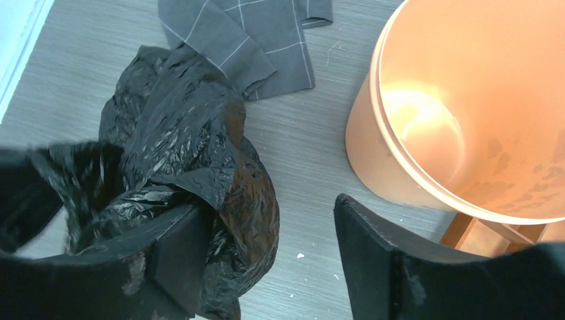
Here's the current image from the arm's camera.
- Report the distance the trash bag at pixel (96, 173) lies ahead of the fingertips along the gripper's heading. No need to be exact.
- 2 inches
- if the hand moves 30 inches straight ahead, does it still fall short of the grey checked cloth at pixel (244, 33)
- nope
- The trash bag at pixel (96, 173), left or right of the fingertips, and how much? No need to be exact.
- 5 inches to the left
